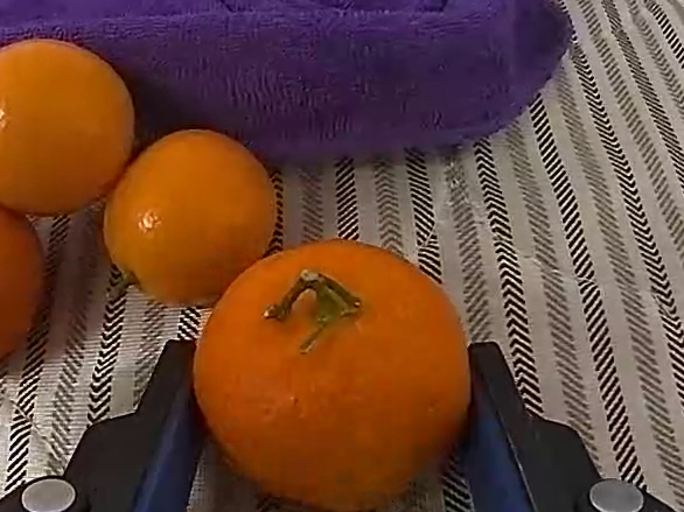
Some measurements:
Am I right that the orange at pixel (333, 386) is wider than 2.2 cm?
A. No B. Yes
B
